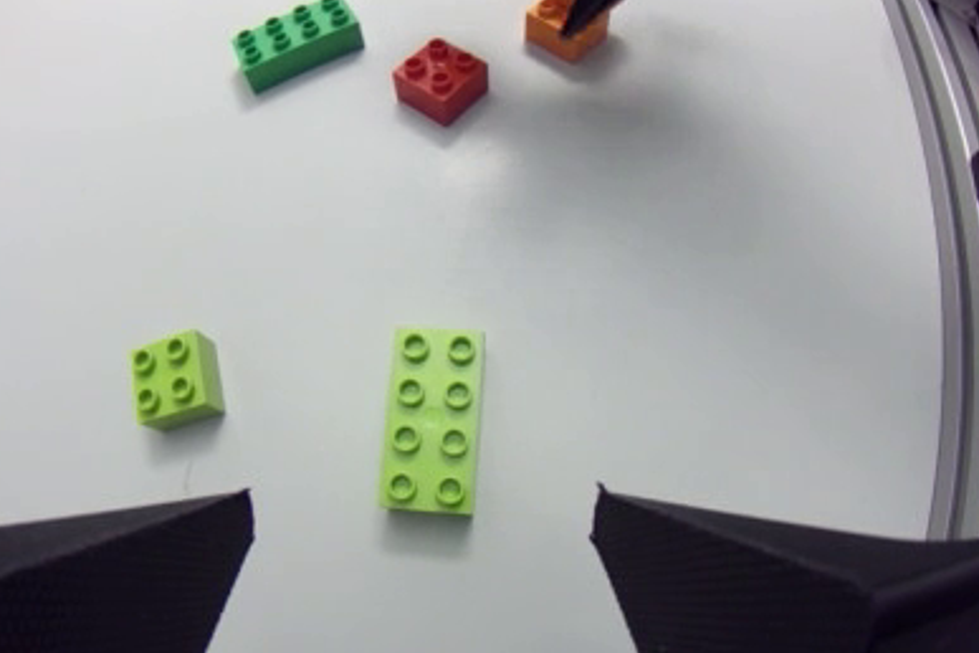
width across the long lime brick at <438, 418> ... 31 mm
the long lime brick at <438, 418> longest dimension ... 62 mm
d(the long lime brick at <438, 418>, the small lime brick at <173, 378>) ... 101 mm
